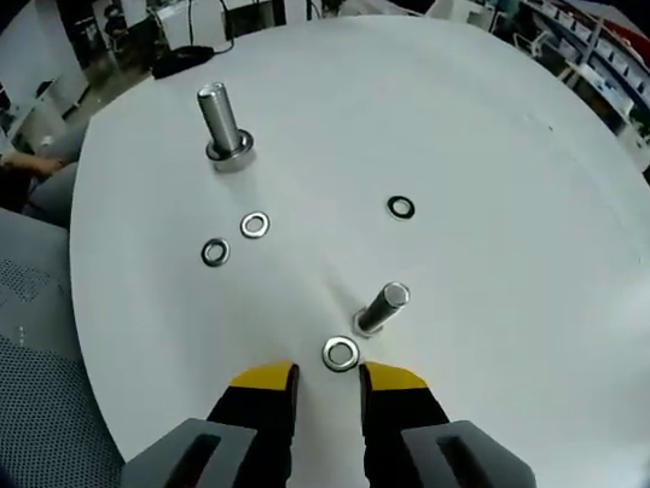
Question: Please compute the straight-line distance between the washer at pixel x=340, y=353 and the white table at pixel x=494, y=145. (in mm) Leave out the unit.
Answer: 242

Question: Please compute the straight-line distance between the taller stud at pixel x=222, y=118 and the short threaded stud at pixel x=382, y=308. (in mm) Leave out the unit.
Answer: 146

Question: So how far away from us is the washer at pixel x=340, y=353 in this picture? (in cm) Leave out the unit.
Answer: 12.6

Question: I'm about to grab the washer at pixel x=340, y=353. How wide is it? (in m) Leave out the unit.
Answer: 0.020

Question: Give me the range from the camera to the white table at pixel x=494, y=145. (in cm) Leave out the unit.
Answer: 19.8

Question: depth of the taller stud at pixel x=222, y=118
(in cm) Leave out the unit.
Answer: 14.0

